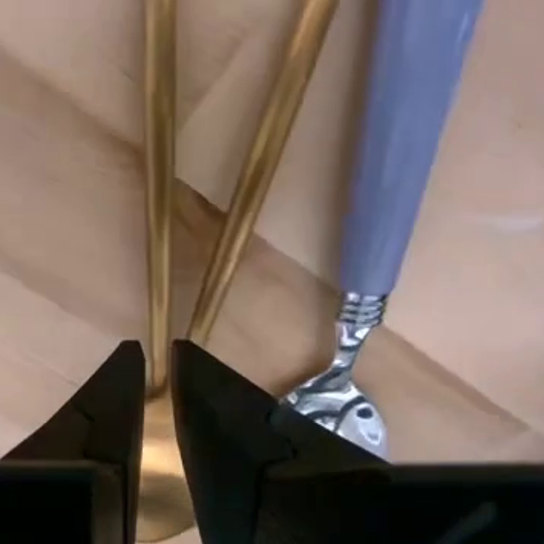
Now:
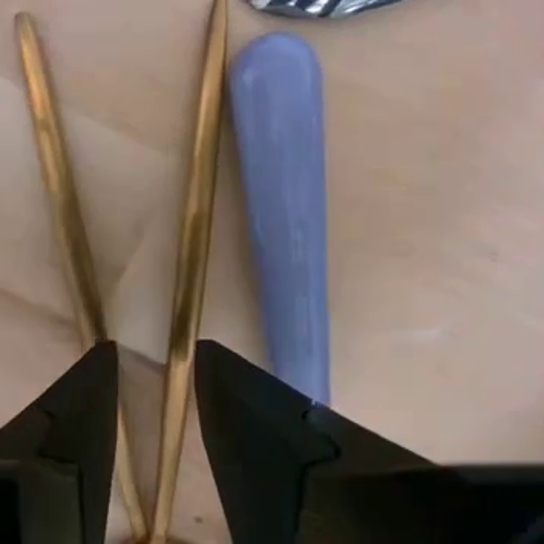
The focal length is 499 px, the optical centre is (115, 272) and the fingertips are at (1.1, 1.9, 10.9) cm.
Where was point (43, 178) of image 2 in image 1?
out of view
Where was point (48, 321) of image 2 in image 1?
[108, 139]
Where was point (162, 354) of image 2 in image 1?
[225, 201]
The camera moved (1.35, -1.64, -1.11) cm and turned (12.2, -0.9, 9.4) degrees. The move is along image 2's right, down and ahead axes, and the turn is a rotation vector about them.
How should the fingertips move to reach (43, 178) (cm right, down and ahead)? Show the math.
Same point in image 1: out of view, so can't triangulate
Depth ≈ 10.9 cm
Right of the camera = (x - centre x) × depth / focal length = (43 - 115) × 10.9 / 499 = -1.6 cm
Down from the camera = (y - centre y) × depth / focal length = (178 - 272) × 10.9 / 499 = -2.1 cm
From the fingertips = (right, down, depth) - fingertips = (-1.6, -2.1, 10.9) - (1.1, 1.9, 10.9) = (-2.7, -4.0, 0.0) cm
Between the fingers? no
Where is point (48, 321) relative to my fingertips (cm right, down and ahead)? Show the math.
Same point in image 1: (108, 139)
Lens distortion: small
Without the rotation = (108, 139) rotated by (-12.2, 0.9, -9.4) degrees = (104, 250)
Shift in y = 250 - 321 = -71 px
Pixels from centre = 250 - 272 = -22 px
Depth = (focal length × move down - pixels from centre × move ahead) / shift = (499 × (-1.64) - (-22) × (-1.11)) / (-71) = (-818.36 - 24.42) / (-71) = -842.78 / (-71) = 11.9 cm
Right of the camera = (x - centre x) × depth / focal length = (48 - 115) × 11.9 / 499 = -1.6 cm
Down from the camera = (y - centre y) × depth / focal length = (321 - 272) × 11.9 / 499 = 1.2 cm
From the fingertips = (right, down, depth) - fingertips = (-1.6, 1.2, 11.9) - (1.1, 1.9, 10.9) = (-2.7, -0.7, 1.0) cm
Between the fingers? maybe
